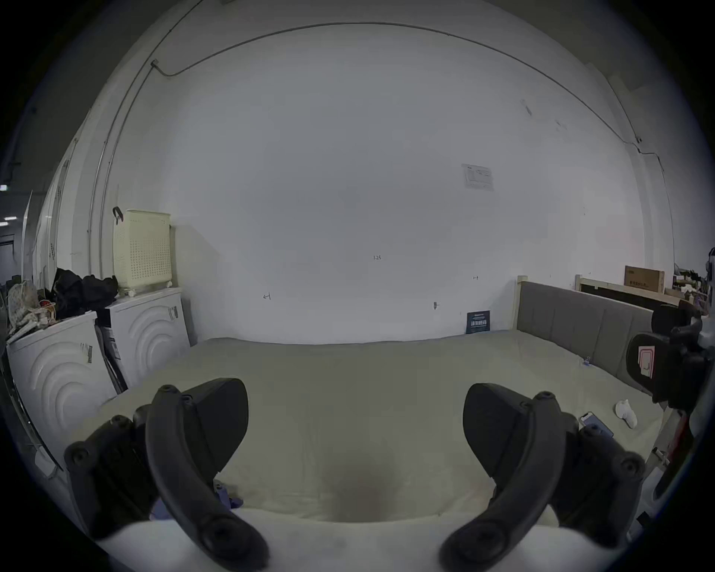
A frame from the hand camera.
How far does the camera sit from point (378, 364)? Approx. 89.1cm.
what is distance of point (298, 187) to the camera Approx. 107.8cm.
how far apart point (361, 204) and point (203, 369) Approx. 115.2cm.
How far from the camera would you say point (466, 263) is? Approx. 115.7cm.
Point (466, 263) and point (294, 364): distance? Approx. 109.4cm.
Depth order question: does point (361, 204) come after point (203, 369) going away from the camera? Yes.
